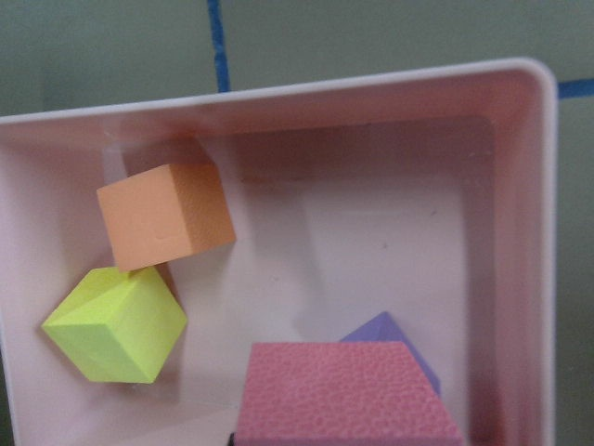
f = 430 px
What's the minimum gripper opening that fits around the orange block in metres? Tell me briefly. The physical width of the orange block comes out to 0.083 metres.
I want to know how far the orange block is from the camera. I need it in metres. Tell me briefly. The orange block sits 0.280 metres from the camera.
